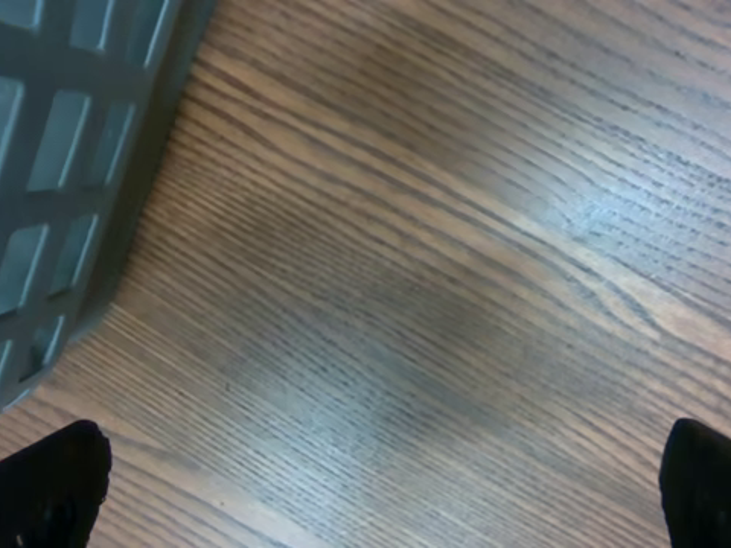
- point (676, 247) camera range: 17.0 centimetres
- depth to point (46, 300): 15.5 centimetres
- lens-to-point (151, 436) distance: 22.3 centimetres
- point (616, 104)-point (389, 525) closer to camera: Point (616, 104)
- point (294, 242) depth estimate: 19.5 centimetres
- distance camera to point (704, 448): 8.1 centimetres
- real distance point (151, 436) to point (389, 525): 11.2 centimetres
